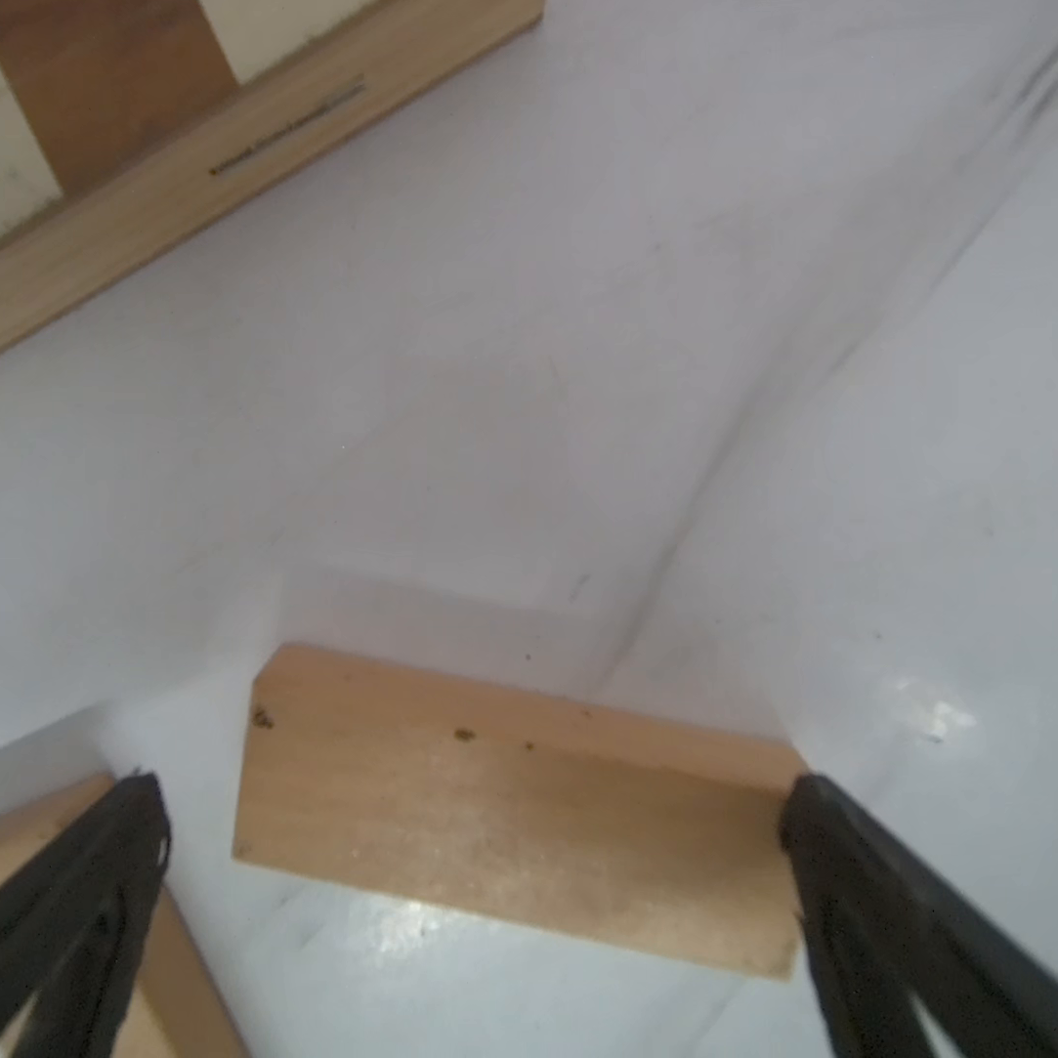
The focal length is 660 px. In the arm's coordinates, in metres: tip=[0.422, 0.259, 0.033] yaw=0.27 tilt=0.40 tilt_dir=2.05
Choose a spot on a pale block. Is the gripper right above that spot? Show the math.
Pale block: pixel (517, 830)
Spot straight below the gripper: (474, 801)
Error right in the image ≈ 0.006 m
Error up in the image ≈ -0.004 m
Image right, in the arm's axes = (cos(yaw), sin(yaw)) = (cos(0.27), sin(0.27)) = (0.964, 0.267)
Image up, in the arm's axes = (-sin(yaw), cos(yaw)) = (-0.267, 0.964)
Move = error right × image right + error up × image up = 0.006 × (0.964, 0.267) + (-0.004) × (-0.267, 0.964) = (0.007, -0.002) m
Goal = tip + move = (0.422, 0.259) + (0.007, -0.002) = (0.429, 0.257) m
Length of the move = √(0.007² + (-0.002)²) = 0.007 m
Lined up (within 0.02 m)? 0.007 < 0.02, so yes
